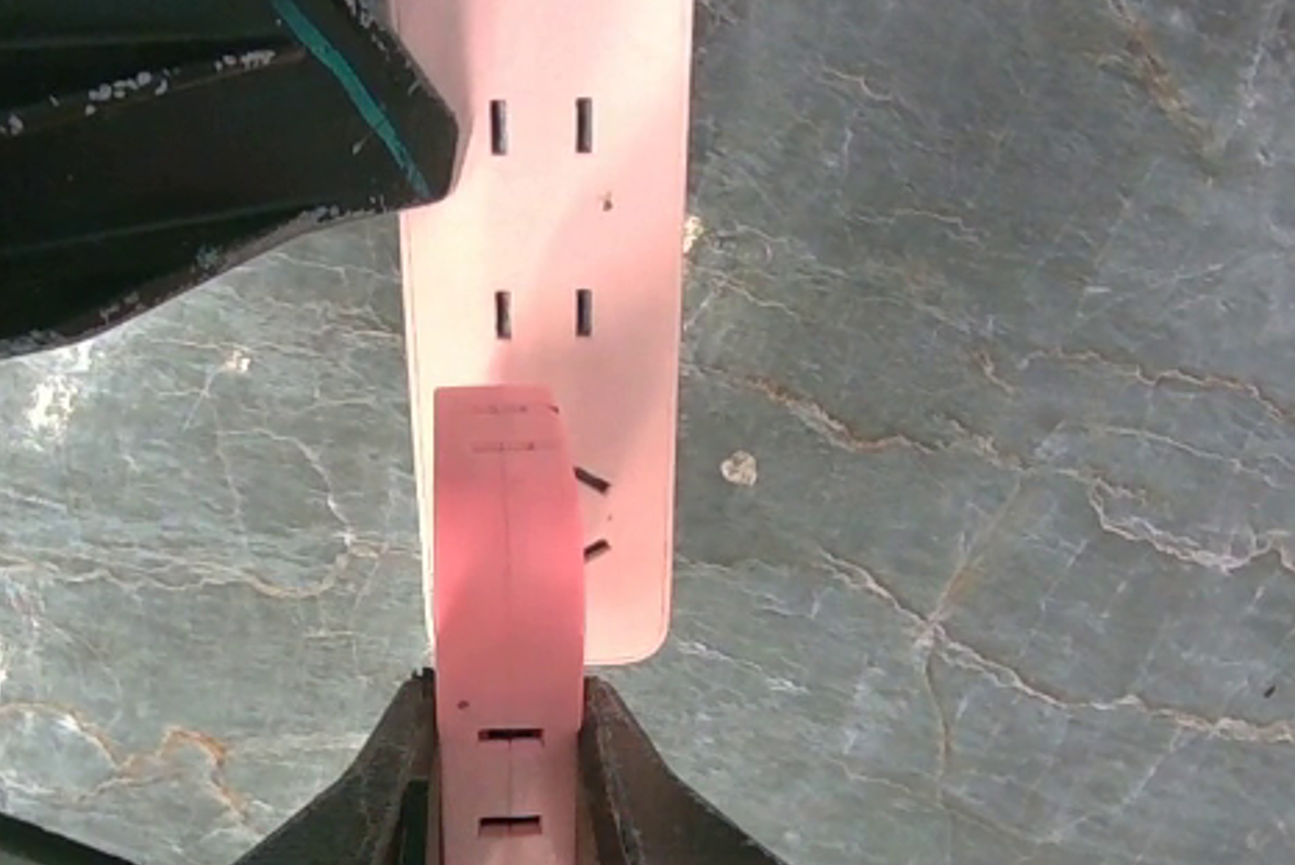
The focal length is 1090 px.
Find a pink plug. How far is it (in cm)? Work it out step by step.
Position in the image: (507, 582)
Edge pixels: (437, 657), (582, 657)
Apparent size = 582 - 437 = 145 px
True size ~ 1.6 cm
Distance = focal length * true size / apparent size = 1090 * 1.6 / 145 = 12.0 cm
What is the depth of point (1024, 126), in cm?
18.5
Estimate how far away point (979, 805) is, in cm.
24.7
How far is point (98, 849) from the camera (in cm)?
25.3
